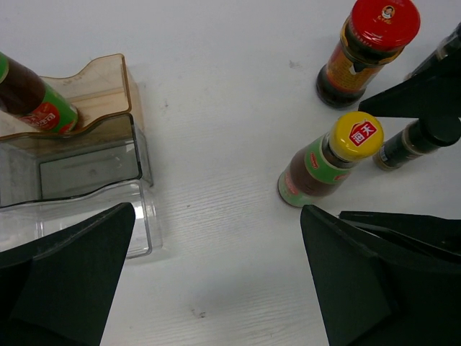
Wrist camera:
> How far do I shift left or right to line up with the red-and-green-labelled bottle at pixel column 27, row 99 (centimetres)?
Just about 20.0 cm to the left.
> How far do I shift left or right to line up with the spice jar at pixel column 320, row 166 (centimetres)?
Just about 7.8 cm to the right.
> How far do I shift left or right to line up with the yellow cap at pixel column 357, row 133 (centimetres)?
Just about 8.9 cm to the right.
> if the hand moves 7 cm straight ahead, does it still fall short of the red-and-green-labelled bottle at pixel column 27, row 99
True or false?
True.
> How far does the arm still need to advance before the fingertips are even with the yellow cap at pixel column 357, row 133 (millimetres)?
The yellow cap at pixel column 357, row 133 is 55 mm ahead.
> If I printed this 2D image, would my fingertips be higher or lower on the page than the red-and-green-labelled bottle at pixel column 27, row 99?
The fingertips are lower in the 2D image.
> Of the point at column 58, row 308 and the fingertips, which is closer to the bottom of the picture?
The point at column 58, row 308 is nearer the bottom of the picture than the fingertips.
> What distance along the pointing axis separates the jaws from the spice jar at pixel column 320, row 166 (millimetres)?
Close to 65 mm.
